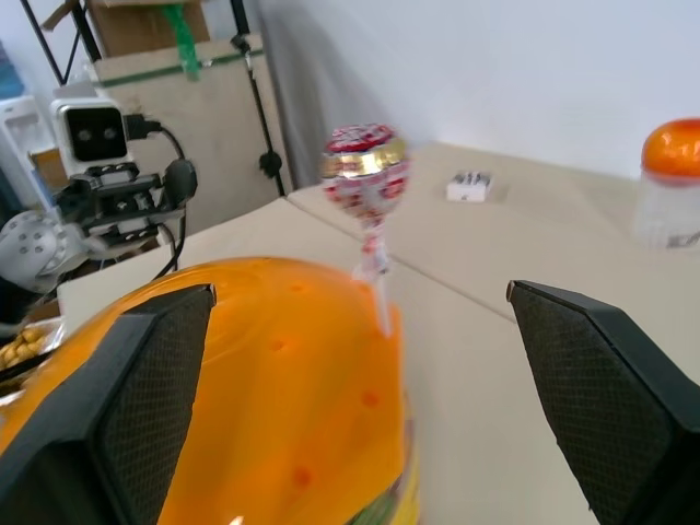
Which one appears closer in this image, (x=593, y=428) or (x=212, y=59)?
(x=593, y=428)

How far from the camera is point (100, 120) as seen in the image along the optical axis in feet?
0.993

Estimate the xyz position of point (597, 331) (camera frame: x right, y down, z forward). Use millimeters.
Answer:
(43, 12, 70)

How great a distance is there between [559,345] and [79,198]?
1.050ft

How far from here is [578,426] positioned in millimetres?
75

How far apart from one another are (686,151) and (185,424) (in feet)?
1.720

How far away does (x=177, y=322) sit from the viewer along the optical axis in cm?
8.1

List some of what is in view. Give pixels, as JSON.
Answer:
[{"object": "lollipop", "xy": [364, 160]}]

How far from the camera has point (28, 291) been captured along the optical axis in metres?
0.371

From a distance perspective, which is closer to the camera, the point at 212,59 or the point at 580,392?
the point at 580,392

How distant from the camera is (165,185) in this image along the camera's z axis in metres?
0.320

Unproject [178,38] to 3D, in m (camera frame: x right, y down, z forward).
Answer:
(-0.332, -0.453, 0.864)

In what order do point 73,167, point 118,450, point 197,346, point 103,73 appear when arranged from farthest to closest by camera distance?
point 103,73 → point 73,167 → point 197,346 → point 118,450

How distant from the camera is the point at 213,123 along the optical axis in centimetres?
94.9

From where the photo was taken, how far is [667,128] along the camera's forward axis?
17.42 inches

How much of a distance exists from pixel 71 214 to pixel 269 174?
75.1 cm

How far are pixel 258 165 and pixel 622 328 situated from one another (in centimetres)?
101.8

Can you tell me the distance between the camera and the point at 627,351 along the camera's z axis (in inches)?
2.57
